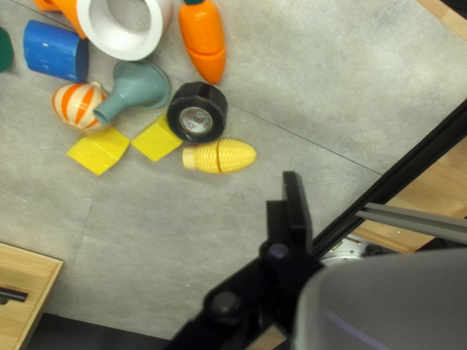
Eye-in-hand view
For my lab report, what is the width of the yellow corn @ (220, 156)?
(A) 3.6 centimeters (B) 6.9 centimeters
A
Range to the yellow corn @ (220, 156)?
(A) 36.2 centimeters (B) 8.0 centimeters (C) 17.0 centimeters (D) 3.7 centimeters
A
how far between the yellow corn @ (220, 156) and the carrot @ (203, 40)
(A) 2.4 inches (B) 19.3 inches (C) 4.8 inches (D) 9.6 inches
C
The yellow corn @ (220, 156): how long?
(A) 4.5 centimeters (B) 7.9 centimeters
B
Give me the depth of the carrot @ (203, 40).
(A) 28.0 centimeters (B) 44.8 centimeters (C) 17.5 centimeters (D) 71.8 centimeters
A
